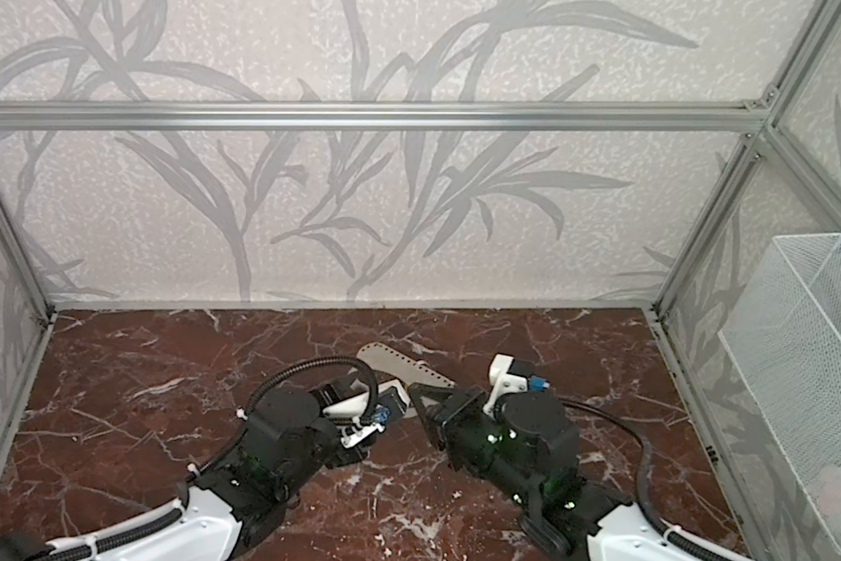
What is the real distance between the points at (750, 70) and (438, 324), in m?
0.597
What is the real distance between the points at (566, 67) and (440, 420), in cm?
57.9
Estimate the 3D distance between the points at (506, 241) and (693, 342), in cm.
40.0
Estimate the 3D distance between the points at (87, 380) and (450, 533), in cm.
65.9
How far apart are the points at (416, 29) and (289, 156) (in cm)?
26.5
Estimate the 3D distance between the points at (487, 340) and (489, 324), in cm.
4.1
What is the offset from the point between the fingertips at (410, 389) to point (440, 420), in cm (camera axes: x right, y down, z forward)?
1.9, 2.9, -10.3
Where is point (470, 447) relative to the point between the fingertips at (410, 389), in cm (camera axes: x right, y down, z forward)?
5.2, 5.9, -9.8
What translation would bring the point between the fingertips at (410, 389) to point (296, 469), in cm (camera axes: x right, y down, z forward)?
-13.7, 8.0, -11.7
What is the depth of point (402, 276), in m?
1.237
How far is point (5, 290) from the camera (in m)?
1.155
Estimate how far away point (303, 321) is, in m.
1.220
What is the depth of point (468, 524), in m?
0.961
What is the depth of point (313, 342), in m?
1.186
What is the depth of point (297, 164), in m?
1.054
